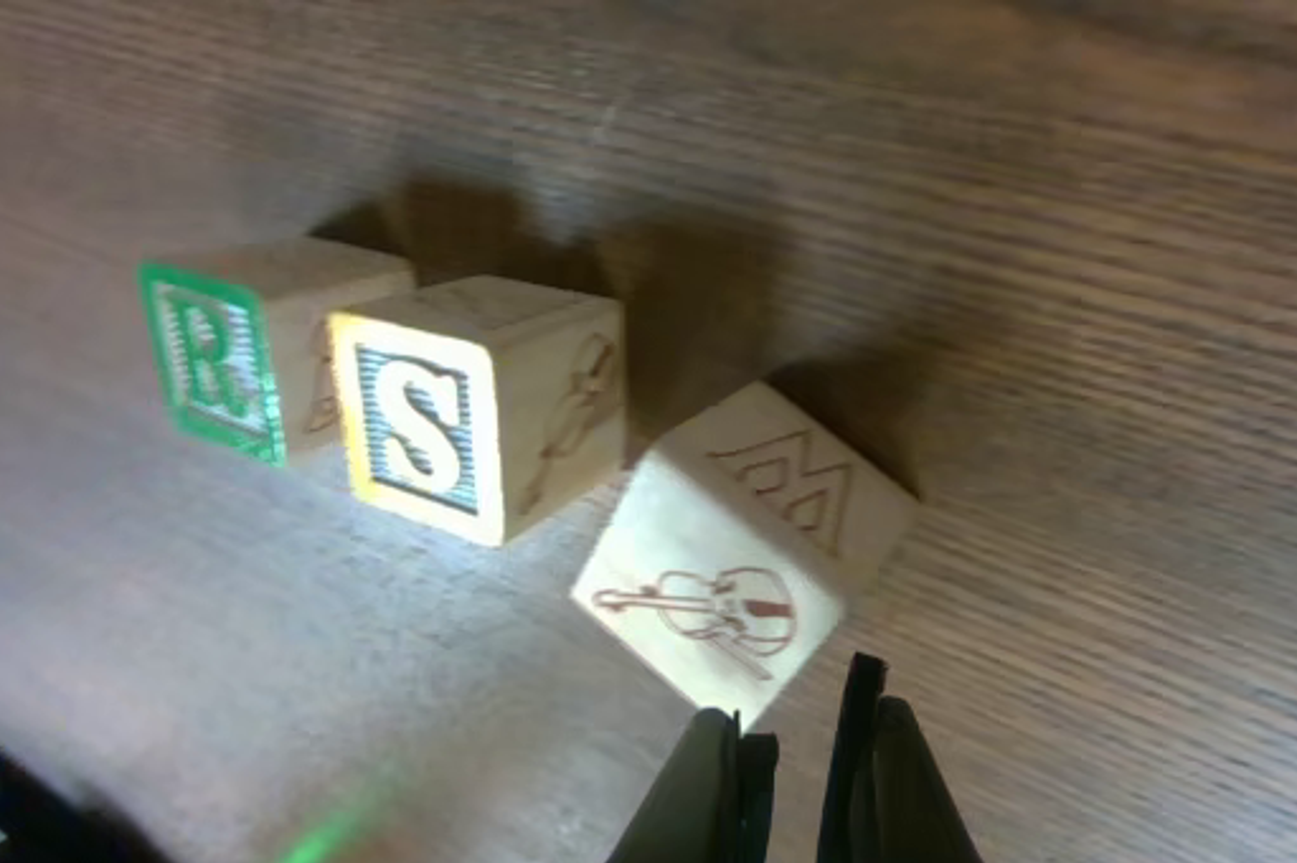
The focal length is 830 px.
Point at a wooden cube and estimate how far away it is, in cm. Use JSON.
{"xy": [239, 303], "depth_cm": 12.5}
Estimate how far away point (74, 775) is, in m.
0.32
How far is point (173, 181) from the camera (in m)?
0.17
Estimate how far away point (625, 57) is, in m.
0.12
